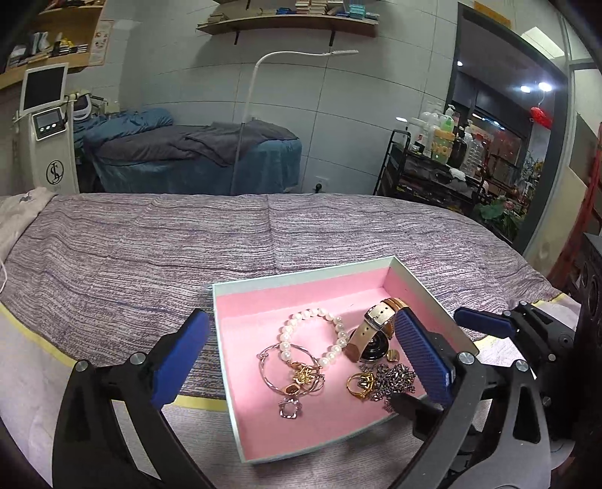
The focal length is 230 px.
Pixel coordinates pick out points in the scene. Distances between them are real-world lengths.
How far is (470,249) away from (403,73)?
116.5cm

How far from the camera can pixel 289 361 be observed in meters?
0.185

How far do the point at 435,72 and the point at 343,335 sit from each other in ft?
4.779

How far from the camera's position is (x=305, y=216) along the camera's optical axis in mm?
403

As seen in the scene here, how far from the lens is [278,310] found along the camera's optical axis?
231 millimetres

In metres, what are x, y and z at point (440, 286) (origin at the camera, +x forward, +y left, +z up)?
(0.278, -0.196, -0.061)

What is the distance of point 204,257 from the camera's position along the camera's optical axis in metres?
0.290

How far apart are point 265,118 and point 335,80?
51.9cm

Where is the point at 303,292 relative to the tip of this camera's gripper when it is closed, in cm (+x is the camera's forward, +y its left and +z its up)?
(9.9, -0.3, -1.6)

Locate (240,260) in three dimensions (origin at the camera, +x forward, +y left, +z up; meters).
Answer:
(0.294, 0.078, -0.023)

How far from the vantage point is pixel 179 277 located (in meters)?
0.248

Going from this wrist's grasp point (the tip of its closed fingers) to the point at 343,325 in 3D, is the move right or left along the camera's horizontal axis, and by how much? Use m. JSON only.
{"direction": "right", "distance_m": 0.043}

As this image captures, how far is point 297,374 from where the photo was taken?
17.4 cm

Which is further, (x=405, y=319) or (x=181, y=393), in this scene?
(x=181, y=393)

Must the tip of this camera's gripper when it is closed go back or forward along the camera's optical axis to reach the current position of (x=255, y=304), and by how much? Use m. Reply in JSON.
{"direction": "forward", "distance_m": 0.086}

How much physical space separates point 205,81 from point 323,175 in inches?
46.02

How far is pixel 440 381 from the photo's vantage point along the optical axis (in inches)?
2.34

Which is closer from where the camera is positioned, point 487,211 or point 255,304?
point 255,304

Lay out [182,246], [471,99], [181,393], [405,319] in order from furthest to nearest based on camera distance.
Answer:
[471,99] > [182,246] > [181,393] > [405,319]

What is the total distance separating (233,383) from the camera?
0.158 metres

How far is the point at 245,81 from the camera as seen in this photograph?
4.134 ft

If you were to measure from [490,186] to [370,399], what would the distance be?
4.559 meters

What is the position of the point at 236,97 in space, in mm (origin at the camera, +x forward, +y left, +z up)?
(1333, 446, 1010)

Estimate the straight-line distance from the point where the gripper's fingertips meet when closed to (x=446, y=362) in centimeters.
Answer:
8.6

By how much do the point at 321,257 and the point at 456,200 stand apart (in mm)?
727

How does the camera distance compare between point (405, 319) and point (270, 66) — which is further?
point (270, 66)

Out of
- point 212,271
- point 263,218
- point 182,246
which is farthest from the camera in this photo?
point 263,218
